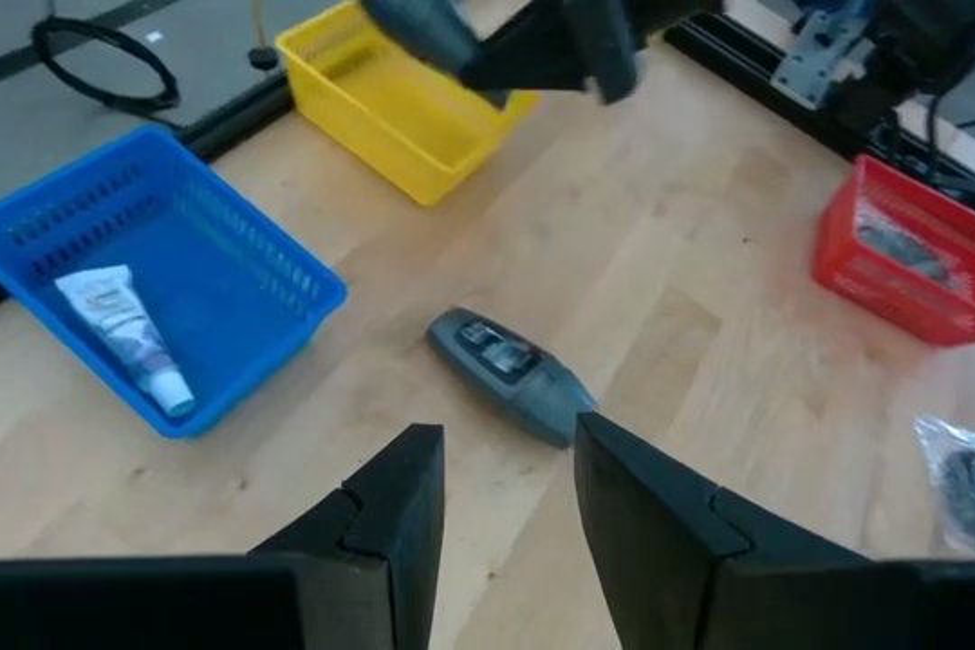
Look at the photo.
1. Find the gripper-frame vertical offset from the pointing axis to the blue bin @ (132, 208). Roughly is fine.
The vertical component of the blue bin @ (132, 208)'s offset from the gripper axis, in the wrist image, is 6mm up.
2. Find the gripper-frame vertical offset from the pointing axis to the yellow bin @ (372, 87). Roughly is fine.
The vertical component of the yellow bin @ (372, 87)'s offset from the gripper axis, in the wrist image, is 79mm up.
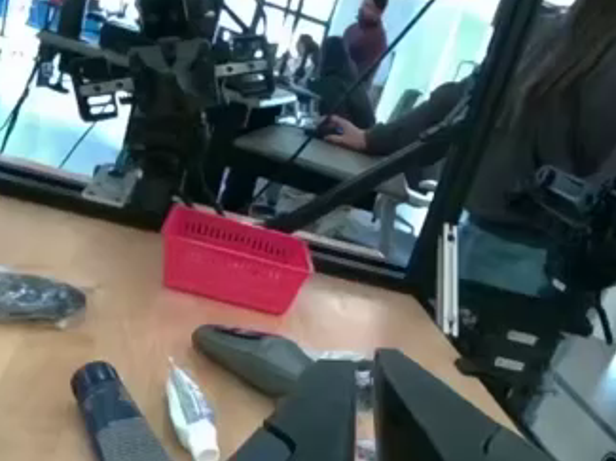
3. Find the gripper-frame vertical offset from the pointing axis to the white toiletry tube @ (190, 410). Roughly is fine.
The vertical component of the white toiletry tube @ (190, 410)'s offset from the gripper axis, in the wrist image, is 166mm down.
